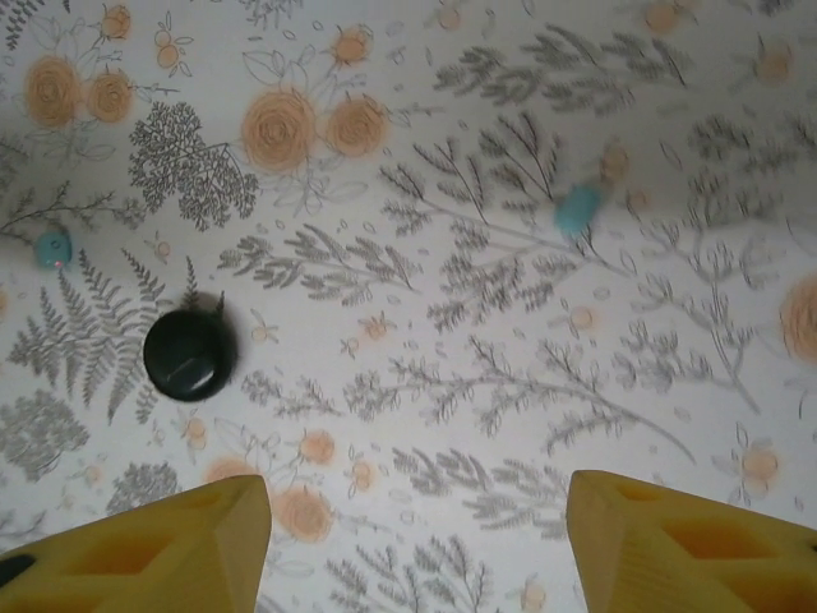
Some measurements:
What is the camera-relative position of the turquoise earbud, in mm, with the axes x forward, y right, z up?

[206, 70, 40]

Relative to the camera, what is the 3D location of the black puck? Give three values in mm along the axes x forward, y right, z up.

[248, -111, -24]

